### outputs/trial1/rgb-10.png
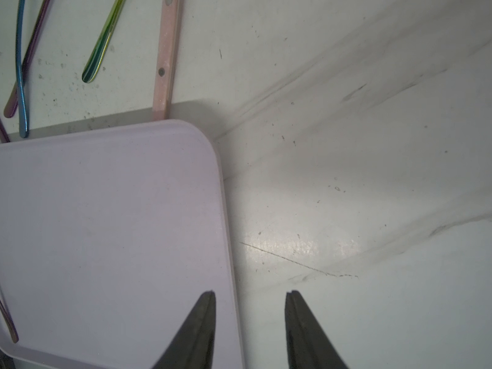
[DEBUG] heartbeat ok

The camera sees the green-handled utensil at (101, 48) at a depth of nineteen centimetres.
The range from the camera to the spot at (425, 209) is fourteen centimetres.
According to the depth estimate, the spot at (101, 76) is nineteen centimetres from the camera.
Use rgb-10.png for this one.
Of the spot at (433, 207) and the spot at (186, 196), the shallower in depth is the spot at (433, 207).
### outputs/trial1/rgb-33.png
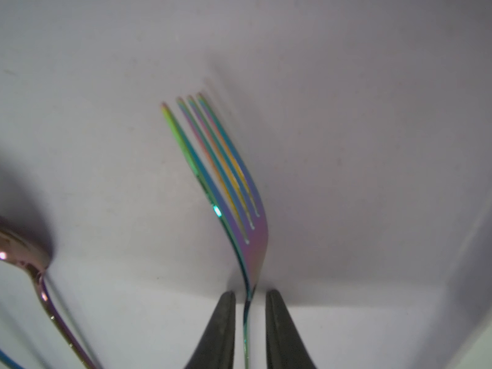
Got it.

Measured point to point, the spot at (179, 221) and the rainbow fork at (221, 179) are three centimetres apart.
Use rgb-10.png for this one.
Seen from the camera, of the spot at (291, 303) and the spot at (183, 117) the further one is the spot at (183, 117).
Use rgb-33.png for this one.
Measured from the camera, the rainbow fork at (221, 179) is seven centimetres away.
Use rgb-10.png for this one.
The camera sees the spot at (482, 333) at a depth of fourteen centimetres.
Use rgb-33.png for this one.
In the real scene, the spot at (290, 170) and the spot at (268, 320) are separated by six centimetres, point to point.
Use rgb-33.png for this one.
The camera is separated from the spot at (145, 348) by twelve centimetres.
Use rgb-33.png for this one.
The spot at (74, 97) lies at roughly seven centimetres from the camera.
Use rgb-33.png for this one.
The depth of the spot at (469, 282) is eight centimetres.
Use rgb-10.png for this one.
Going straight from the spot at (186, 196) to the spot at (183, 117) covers six centimetres.
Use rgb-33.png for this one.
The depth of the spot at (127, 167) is seven centimetres.
